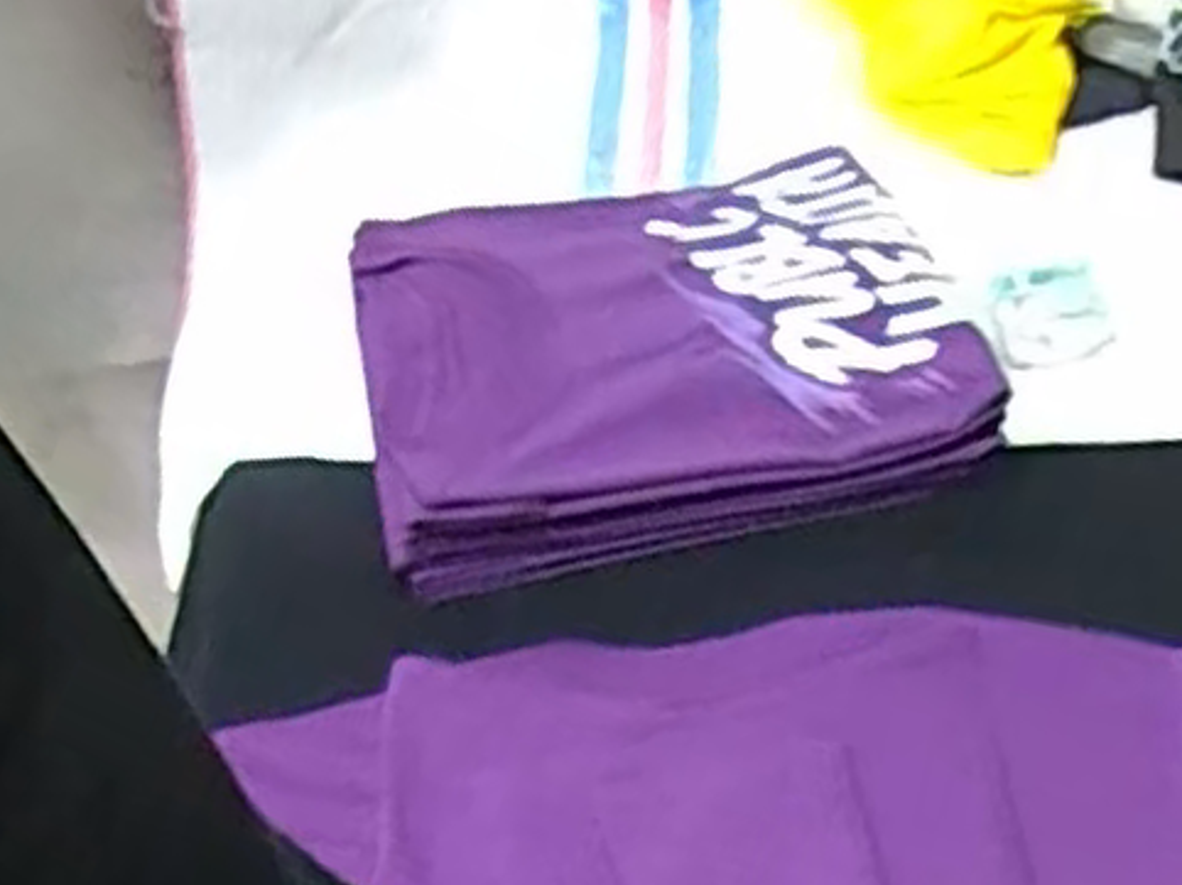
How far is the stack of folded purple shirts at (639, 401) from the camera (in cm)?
96.8
